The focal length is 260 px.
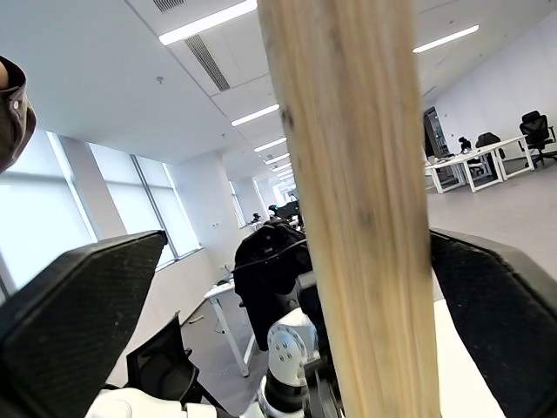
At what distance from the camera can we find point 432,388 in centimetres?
10.0

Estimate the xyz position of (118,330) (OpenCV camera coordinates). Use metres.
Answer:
(-0.046, 0.029, 0.071)

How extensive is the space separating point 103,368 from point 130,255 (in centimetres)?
2.9

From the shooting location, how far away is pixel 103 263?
0.07 meters

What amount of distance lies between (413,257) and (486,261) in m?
0.02

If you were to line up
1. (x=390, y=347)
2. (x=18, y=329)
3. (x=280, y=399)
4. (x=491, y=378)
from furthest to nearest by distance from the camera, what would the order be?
(x=280, y=399)
(x=390, y=347)
(x=491, y=378)
(x=18, y=329)

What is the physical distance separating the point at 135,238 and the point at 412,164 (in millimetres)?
84

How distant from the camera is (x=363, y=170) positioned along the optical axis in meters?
0.07

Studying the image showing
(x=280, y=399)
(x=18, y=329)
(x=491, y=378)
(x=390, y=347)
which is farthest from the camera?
(x=280, y=399)

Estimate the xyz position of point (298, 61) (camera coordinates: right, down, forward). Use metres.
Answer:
(0.002, -0.040, 0.066)

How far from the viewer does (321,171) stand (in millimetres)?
75

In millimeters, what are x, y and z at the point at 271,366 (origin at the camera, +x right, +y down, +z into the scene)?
(-22, 187, 343)

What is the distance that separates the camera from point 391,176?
0.08 m

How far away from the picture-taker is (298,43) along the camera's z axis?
0.211 ft

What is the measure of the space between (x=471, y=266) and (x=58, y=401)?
0.10 m

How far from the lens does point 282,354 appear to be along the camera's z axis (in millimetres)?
329

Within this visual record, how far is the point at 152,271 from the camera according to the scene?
88 mm

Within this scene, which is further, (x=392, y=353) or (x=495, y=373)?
(x=392, y=353)

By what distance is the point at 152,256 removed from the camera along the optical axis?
0.09 meters

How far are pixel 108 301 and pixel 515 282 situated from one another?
9.5cm

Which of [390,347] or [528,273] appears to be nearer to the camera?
[528,273]

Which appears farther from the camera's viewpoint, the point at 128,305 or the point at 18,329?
the point at 128,305
